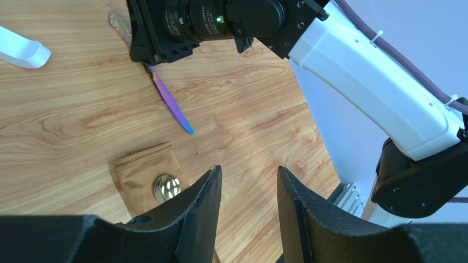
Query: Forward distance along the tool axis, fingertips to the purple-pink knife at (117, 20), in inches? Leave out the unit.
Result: 12.5
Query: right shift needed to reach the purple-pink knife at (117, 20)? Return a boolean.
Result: false
